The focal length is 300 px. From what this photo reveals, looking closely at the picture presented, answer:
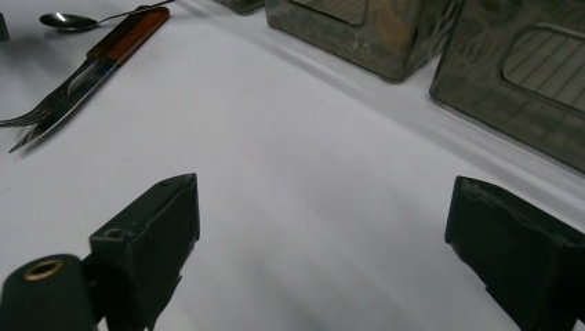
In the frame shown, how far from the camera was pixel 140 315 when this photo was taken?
6.1 centimetres

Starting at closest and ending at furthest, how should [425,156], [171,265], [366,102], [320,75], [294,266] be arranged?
1. [171,265]
2. [294,266]
3. [425,156]
4. [366,102]
5. [320,75]

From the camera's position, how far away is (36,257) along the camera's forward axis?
149 millimetres

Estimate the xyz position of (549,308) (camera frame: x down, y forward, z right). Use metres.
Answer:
(0.030, 0.062, 0.053)

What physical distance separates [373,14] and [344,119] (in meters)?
0.070

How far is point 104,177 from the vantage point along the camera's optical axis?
0.591ft

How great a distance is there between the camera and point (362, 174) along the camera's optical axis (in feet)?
0.546

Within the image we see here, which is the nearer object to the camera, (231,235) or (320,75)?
(231,235)

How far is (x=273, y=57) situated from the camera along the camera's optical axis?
250mm

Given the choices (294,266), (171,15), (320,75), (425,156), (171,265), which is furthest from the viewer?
(171,15)

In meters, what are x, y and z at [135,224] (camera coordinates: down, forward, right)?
(0.012, 0.063, -0.033)

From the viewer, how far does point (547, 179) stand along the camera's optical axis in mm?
156

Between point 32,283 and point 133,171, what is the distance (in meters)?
0.140

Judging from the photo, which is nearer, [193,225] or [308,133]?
[193,225]

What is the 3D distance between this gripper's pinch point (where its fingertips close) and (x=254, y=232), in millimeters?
53

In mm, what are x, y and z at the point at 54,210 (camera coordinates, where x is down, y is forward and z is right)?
(25, 167, -134)

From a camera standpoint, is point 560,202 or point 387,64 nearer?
point 560,202

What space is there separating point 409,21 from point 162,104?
0.581 ft

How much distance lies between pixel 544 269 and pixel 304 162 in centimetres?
12.4

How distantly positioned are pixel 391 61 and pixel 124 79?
211mm

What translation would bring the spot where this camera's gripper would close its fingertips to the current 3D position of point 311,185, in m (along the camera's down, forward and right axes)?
(0.004, 0.052, 0.001)

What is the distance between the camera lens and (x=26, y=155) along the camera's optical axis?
0.651 feet

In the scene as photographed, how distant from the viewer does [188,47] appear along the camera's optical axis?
272 millimetres

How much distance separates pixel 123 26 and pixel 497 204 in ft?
1.100

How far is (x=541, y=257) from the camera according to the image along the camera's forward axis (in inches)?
2.47

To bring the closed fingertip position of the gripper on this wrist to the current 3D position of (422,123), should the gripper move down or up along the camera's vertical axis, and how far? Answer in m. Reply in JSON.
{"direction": "up", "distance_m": 0.033}

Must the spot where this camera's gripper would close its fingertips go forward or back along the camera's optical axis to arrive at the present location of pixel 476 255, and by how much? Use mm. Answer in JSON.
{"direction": "back", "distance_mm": 29}
